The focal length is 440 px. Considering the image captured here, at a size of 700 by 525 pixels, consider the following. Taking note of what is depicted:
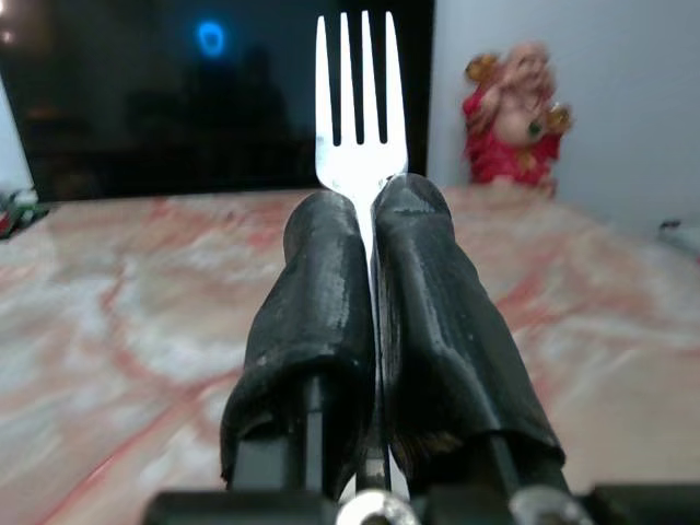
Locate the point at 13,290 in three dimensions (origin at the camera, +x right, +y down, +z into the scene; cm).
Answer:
(-34.5, 3.6, 45.3)

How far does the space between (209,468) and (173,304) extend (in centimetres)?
21.1

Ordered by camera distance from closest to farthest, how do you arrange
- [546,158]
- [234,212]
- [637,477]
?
1. [637,477]
2. [234,212]
3. [546,158]

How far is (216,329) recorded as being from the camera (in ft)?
1.250

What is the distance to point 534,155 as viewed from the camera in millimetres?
1232

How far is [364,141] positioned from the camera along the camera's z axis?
0.113 meters

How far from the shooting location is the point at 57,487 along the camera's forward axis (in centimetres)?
23.5

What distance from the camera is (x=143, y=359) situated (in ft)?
1.123

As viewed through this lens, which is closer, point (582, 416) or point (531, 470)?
point (531, 470)

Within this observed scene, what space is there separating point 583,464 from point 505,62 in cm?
115.9

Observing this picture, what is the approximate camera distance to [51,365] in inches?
13.17

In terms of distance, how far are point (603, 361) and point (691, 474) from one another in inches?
4.10

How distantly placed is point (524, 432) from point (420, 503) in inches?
0.77

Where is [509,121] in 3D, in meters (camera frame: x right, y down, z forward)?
(0.438, -0.362, 1.185)

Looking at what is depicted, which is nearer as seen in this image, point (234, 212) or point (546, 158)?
point (234, 212)

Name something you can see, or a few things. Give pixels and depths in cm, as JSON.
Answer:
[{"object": "fork", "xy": [369, 109], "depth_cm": 11.4}]

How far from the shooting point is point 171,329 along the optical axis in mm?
382

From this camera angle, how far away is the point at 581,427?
0.277 meters
